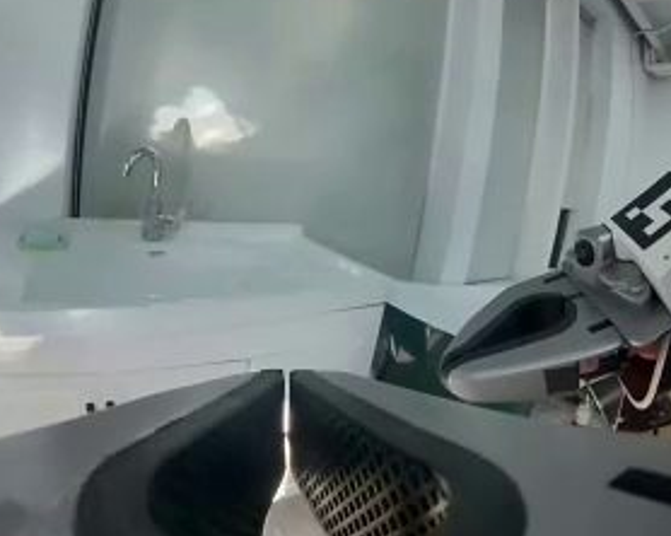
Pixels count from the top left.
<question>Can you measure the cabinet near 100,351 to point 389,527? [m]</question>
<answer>0.64</answer>
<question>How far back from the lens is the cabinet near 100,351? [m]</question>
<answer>0.56</answer>
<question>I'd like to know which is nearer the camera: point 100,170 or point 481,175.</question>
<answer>point 100,170</answer>
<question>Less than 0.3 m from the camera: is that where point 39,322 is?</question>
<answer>No.</answer>
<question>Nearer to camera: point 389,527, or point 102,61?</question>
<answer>point 389,527</answer>
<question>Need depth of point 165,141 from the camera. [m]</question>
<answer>1.03</answer>
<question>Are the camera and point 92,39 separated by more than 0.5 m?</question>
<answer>Yes.</answer>
